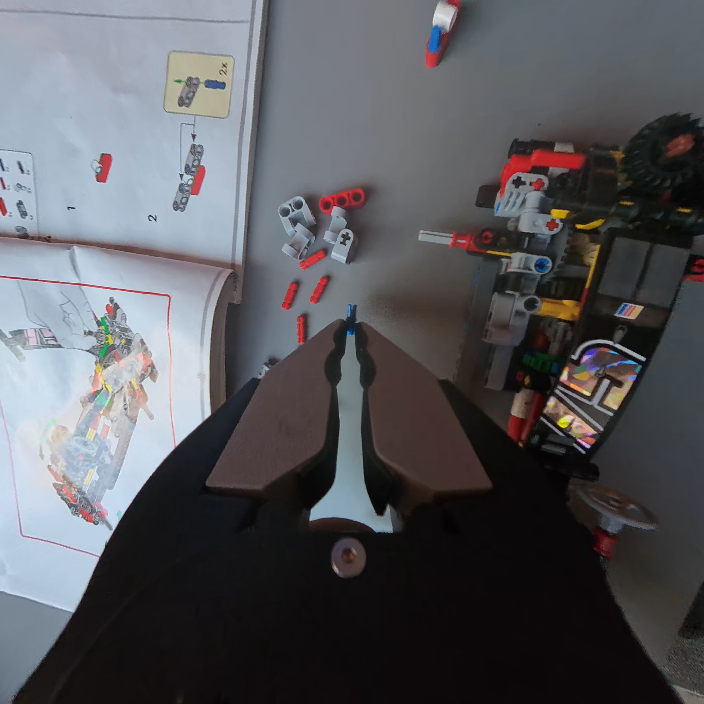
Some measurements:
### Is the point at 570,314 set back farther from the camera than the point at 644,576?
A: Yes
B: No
B

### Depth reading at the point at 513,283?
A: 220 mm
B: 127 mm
B

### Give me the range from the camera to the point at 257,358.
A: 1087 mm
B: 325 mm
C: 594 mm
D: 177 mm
D

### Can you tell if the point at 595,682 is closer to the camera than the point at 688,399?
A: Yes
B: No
A

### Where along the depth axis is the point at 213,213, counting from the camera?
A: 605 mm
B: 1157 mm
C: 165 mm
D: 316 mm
C

